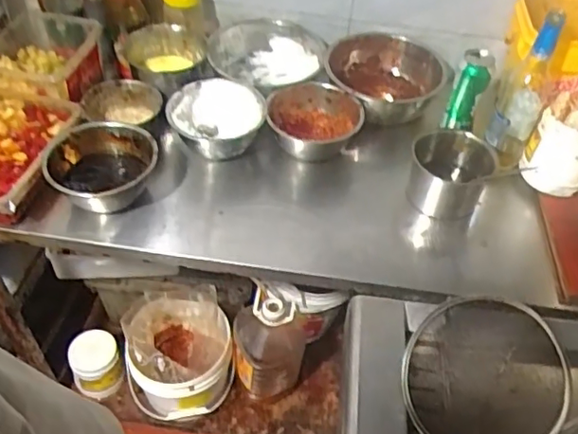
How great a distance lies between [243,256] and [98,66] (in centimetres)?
57.0

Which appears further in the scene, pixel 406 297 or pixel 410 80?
pixel 410 80

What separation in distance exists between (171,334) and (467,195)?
0.90m

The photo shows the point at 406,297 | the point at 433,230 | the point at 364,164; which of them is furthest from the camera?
the point at 364,164

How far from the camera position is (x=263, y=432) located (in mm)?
1425

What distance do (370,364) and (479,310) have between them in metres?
0.18

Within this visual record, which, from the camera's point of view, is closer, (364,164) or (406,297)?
(406,297)

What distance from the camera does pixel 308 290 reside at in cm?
137.4

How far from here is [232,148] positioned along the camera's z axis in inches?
40.95

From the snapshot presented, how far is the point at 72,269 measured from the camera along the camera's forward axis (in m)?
1.40

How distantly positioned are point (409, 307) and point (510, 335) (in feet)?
0.49

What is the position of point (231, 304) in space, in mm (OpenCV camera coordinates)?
(-141, 215, 1421)

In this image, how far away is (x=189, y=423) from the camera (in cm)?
144.2

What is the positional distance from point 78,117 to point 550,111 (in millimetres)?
814

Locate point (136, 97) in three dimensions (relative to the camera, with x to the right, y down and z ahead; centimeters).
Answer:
(-29.5, -23.3, 112.4)

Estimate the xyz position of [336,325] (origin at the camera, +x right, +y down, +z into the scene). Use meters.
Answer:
(0.130, 0.295, 1.575)

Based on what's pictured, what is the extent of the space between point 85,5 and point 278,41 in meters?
0.41

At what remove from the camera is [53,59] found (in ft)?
4.07

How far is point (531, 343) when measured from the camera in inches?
33.14

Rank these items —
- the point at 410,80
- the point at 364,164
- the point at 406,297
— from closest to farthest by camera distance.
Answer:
the point at 406,297 → the point at 364,164 → the point at 410,80

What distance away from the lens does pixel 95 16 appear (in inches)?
46.81

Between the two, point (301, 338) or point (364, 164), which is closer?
point (364, 164)

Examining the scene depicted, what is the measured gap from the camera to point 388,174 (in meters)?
1.13
